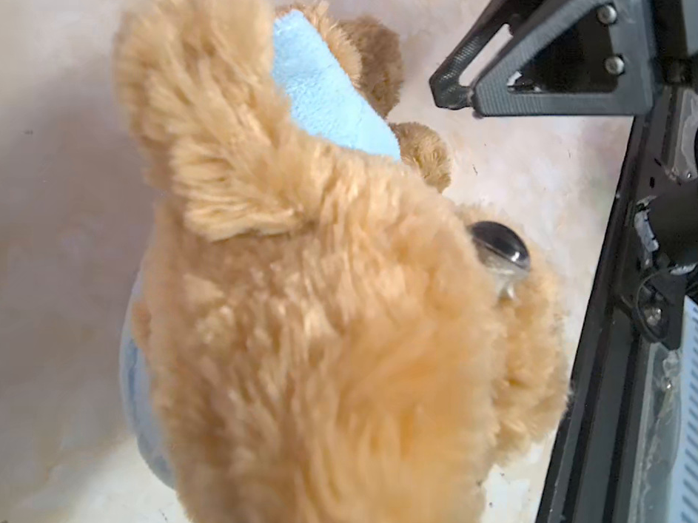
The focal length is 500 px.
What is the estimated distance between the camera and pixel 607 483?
0.357 meters

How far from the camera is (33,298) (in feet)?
0.774

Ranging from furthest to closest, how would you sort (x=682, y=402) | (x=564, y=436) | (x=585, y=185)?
1. (x=585, y=185)
2. (x=682, y=402)
3. (x=564, y=436)

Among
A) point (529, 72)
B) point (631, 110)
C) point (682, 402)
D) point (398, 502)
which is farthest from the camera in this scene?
point (682, 402)

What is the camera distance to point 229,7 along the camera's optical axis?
0.073 metres

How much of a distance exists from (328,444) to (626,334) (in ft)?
1.368

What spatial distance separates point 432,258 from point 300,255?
0.064ft

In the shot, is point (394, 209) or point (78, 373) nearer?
point (394, 209)

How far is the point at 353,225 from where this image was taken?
0.239 ft

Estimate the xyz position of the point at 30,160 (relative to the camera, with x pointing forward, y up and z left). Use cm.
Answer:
(25.1, 5.0, 16.4)

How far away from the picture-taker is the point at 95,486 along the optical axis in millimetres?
229

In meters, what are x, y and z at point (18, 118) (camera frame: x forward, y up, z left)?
(0.254, 0.072, 0.175)

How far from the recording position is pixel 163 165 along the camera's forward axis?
75 mm

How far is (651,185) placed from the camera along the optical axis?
1.628 ft

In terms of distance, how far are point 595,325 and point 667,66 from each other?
0.237m

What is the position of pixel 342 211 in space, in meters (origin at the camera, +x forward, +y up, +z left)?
(0.073, 0.008, 0.001)

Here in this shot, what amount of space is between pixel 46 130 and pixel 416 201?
258 mm

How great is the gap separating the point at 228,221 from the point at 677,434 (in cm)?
43.5

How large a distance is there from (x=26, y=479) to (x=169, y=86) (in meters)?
0.208

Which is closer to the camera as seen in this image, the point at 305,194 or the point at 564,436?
the point at 305,194

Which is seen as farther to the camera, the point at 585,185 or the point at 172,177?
the point at 585,185

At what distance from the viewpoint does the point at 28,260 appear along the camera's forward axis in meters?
0.239

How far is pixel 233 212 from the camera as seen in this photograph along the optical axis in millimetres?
74
